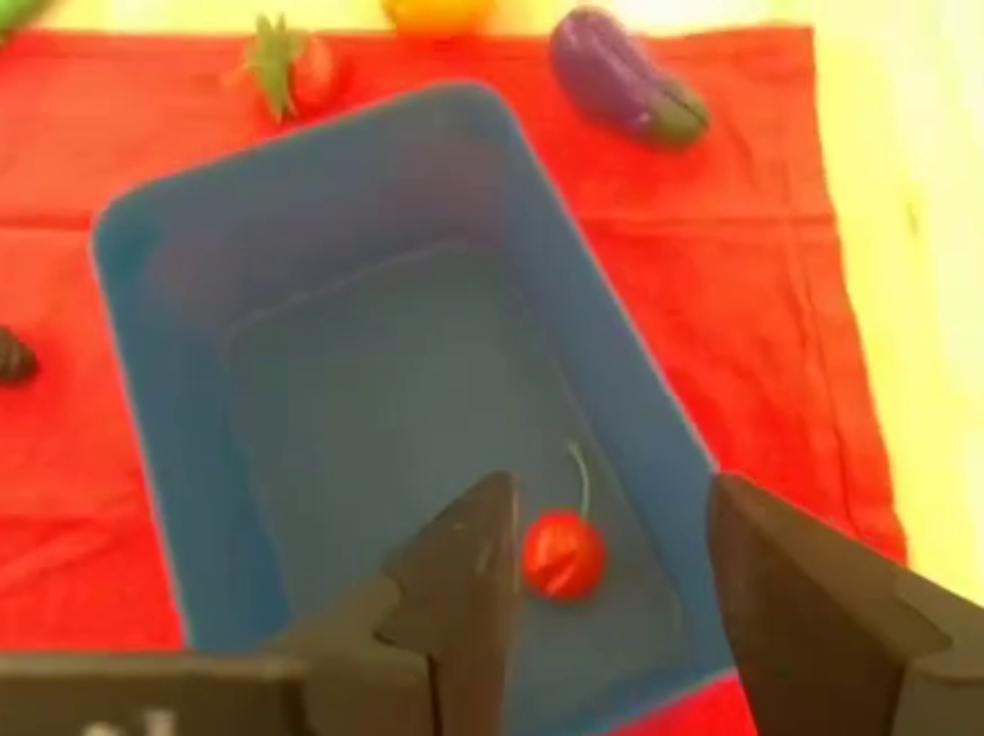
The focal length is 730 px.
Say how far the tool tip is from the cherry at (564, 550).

10.7 centimeters

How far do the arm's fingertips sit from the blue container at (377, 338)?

17.6 centimeters

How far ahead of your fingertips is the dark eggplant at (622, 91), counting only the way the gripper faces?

21.5 centimeters

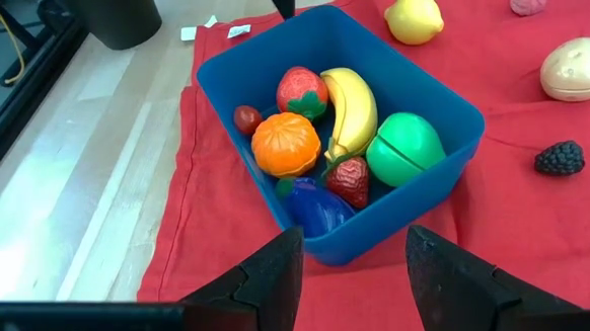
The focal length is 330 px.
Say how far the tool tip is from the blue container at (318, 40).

23.2 centimeters

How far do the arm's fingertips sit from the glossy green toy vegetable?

10.9 centimeters

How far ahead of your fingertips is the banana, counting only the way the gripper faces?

17.0 centimeters

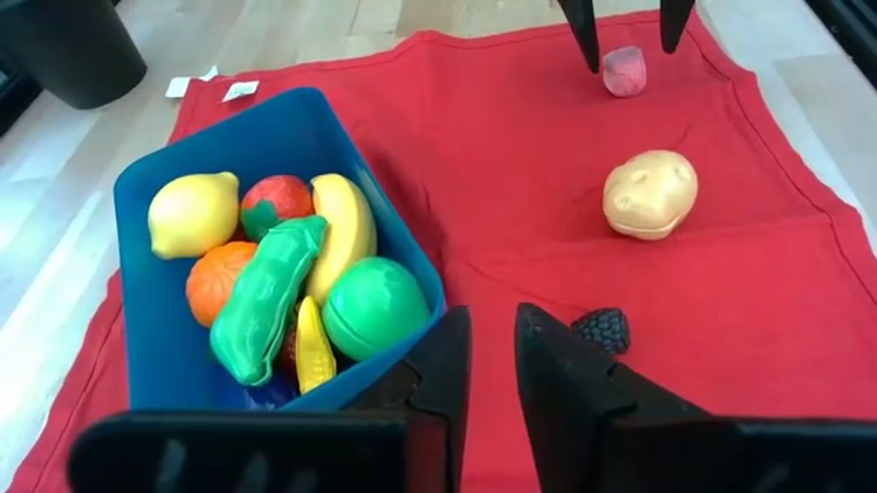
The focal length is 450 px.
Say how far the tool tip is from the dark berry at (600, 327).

11.8 centimeters

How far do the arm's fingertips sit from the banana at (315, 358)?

12.0 centimeters

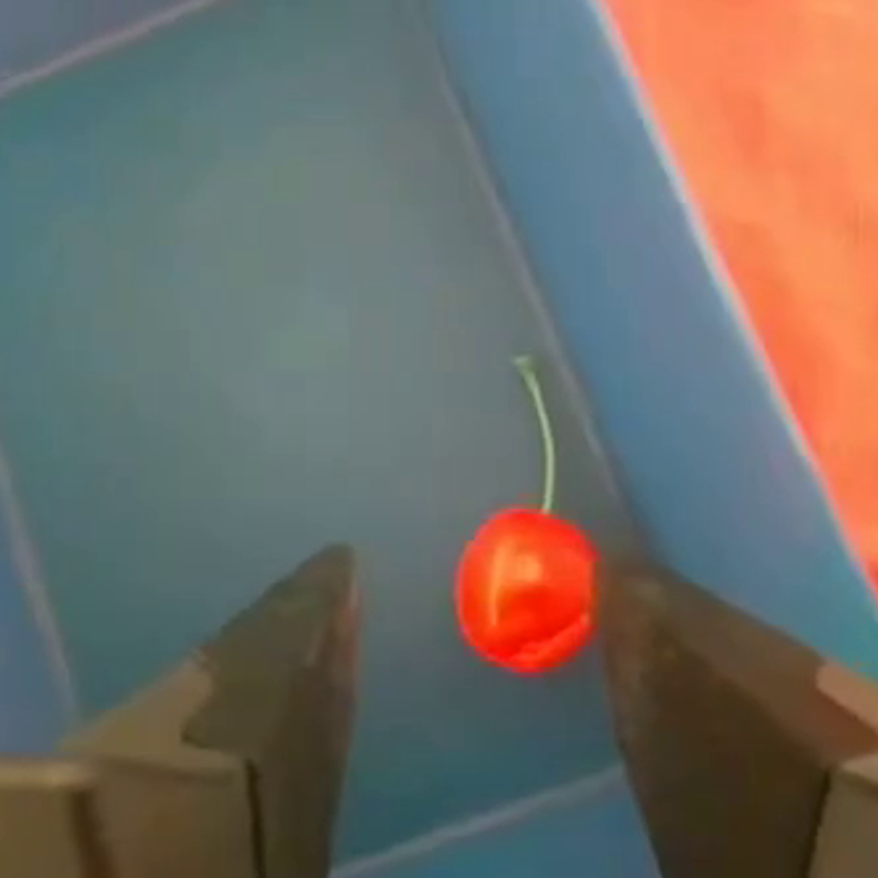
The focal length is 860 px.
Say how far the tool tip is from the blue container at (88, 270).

11.1 centimeters

